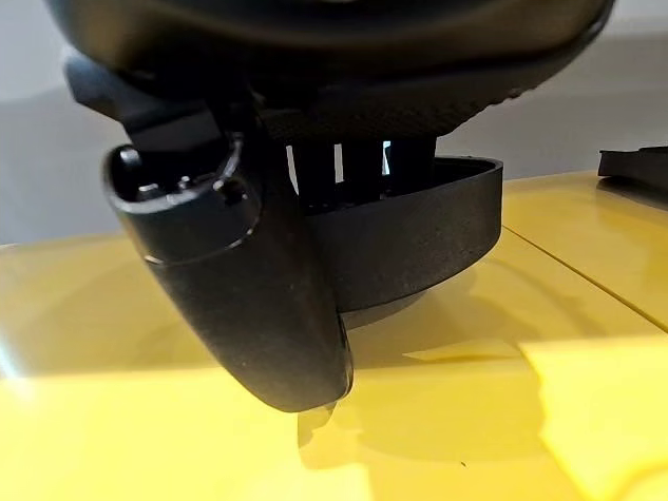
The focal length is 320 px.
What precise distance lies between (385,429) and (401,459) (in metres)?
0.010

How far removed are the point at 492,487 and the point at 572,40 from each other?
100 millimetres

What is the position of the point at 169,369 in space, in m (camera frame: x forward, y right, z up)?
(0.139, -0.073, -0.053)

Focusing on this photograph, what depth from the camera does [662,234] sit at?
20.4 centimetres

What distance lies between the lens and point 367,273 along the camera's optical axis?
7.8 cm

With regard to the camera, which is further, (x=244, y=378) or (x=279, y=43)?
(x=244, y=378)

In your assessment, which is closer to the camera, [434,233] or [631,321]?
[434,233]

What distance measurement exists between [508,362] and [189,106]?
0.131m

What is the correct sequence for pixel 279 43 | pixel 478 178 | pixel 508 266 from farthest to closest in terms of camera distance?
pixel 508 266 → pixel 478 178 → pixel 279 43

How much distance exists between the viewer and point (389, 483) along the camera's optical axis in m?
0.086

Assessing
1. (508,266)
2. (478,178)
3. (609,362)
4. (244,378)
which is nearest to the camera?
(244,378)

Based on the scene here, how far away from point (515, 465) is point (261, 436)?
76 mm

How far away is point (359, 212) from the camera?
0.239 ft

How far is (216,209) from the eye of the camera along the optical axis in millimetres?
48

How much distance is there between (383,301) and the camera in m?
0.081

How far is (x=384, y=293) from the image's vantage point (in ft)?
0.265

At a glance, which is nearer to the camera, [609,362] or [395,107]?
[395,107]

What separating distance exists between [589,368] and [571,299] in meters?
0.048

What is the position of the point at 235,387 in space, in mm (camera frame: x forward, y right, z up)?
(125, -39, -54)

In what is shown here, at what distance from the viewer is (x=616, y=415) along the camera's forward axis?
0.095m

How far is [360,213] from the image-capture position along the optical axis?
7.3cm

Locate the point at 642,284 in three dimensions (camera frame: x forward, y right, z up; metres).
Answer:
(0.155, 0.151, -0.017)

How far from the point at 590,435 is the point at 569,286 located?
0.296ft
